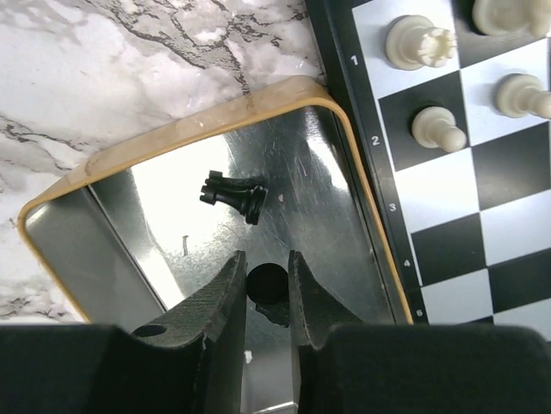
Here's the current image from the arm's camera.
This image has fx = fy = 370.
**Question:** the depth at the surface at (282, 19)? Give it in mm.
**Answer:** 143 mm.

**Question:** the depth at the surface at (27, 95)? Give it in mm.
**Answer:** 156 mm.

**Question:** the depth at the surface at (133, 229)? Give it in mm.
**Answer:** 179 mm.

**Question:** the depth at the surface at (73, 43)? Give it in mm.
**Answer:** 147 mm.

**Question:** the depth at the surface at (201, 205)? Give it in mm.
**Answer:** 175 mm.

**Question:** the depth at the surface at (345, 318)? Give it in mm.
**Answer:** 80 mm.

